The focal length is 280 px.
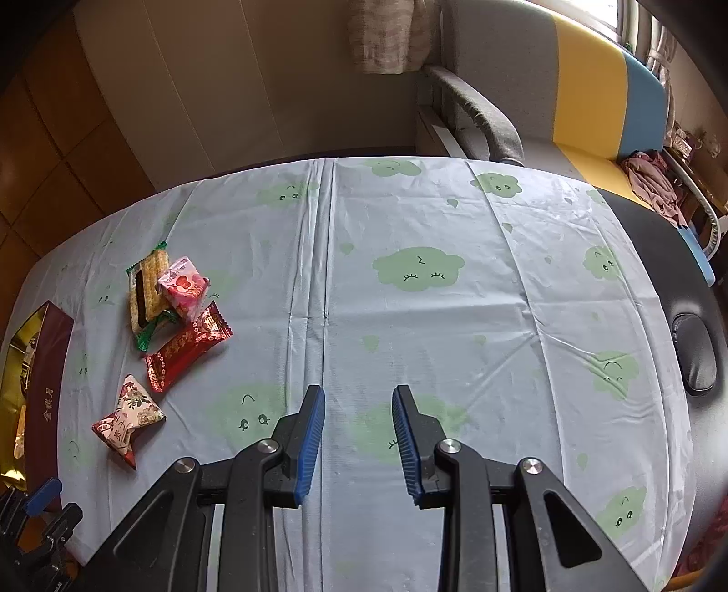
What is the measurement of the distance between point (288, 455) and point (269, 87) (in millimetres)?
1250

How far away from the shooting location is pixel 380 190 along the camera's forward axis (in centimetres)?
26.2

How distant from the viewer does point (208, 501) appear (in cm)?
5.8

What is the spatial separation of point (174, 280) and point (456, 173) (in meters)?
0.301

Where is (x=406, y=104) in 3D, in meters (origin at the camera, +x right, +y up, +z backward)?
(0.198, 0.865, -0.878)

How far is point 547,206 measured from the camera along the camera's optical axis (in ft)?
0.795

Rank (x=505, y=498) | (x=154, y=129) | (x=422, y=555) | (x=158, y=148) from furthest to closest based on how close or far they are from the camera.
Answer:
(x=158, y=148) > (x=154, y=129) > (x=422, y=555) > (x=505, y=498)

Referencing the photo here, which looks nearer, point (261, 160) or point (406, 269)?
point (406, 269)

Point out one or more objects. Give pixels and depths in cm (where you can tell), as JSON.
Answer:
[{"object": "black padded bench", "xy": [683, 283]}, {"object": "wafer pack", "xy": [147, 291], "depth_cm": 20.5}, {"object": "box", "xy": [47, 391]}]

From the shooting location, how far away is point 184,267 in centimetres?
20.4

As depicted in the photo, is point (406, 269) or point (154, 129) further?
point (154, 129)

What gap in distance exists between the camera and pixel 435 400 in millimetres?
167

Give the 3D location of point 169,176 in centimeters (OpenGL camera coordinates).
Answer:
(-100.7, 75.8, -110.8)

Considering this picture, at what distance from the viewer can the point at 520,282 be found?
0.201 m

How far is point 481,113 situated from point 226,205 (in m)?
0.479

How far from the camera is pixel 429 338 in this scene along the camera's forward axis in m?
0.188

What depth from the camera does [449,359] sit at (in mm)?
179

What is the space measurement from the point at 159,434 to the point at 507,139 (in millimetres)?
618
